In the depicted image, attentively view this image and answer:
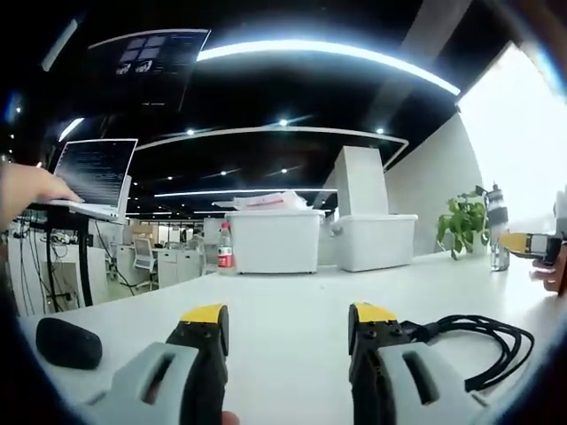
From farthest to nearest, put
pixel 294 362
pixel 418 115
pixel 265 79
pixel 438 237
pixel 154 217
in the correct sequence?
1. pixel 154 217
2. pixel 418 115
3. pixel 265 79
4. pixel 438 237
5. pixel 294 362

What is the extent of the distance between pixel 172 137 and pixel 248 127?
4.823ft

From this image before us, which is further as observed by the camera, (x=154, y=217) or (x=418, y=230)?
(x=154, y=217)

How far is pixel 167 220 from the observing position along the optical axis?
16.559ft

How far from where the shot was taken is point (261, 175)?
4.558m

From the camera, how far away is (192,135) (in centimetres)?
269.2

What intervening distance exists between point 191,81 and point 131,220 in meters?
5.855

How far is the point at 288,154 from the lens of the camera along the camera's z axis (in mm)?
3722

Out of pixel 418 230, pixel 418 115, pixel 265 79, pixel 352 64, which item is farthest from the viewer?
pixel 418 230

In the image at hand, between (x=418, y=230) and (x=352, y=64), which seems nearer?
(x=352, y=64)

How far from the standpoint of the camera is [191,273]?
235.4cm

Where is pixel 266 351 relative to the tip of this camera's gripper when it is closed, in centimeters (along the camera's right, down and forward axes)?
(-2.3, 9.8, 3.9)

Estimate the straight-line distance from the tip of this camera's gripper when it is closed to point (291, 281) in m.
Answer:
0.523

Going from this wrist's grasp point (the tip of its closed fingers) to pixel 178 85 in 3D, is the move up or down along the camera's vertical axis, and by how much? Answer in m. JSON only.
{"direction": "up", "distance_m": 0.443}

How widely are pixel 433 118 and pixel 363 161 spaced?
1567 mm

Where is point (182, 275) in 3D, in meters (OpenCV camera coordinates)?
(-1.584, 0.884, 2.321)

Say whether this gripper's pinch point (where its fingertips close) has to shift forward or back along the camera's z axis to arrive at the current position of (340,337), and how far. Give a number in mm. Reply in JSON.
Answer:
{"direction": "forward", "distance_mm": 65}

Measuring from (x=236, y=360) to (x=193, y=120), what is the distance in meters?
3.346

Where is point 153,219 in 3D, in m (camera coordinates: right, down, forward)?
(-4.544, 0.113, 5.041)

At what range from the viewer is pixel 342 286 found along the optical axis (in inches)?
19.11

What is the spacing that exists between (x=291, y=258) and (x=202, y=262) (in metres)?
2.130

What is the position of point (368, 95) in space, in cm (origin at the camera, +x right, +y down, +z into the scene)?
(110.8, -168.4, 203.8)

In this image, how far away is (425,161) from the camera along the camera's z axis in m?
2.593

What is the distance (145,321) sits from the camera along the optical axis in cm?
17.8

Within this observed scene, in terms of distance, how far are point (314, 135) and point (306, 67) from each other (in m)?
1.424

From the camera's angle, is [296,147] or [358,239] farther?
[296,147]

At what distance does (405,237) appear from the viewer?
0.723 m
